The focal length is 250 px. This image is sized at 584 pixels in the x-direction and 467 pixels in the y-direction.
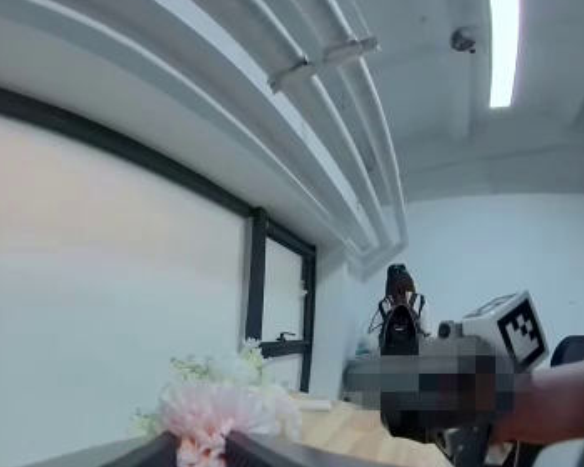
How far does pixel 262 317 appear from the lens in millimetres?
1569

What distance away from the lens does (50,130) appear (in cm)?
63.5

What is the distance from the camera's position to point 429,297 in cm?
281.0

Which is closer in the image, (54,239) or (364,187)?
(54,239)

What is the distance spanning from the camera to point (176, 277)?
1027 mm

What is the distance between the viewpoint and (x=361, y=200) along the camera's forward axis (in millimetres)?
2024

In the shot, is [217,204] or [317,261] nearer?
[217,204]

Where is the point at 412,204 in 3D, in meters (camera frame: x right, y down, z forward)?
(1.423, -0.378, 3.164)

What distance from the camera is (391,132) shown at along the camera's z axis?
3.195 m

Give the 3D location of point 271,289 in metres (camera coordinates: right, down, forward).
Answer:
(-0.130, 0.371, 1.700)

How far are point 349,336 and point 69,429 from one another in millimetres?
2240

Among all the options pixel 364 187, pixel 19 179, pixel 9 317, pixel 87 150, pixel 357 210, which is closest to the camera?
pixel 9 317

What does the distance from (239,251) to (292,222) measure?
497mm

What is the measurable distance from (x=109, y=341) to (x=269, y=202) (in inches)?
45.26

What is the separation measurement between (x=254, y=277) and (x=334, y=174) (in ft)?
2.784

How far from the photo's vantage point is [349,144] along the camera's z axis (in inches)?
56.09

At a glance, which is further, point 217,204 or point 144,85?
point 217,204

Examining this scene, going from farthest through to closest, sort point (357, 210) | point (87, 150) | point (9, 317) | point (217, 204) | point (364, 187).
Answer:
1. point (357, 210)
2. point (364, 187)
3. point (217, 204)
4. point (87, 150)
5. point (9, 317)

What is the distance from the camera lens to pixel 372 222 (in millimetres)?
2420

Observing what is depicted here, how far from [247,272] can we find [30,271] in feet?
3.697

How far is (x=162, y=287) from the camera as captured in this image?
3.122 feet

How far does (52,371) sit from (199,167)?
105.9cm

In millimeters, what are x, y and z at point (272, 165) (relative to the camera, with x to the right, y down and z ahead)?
(-83, -327, 1276)
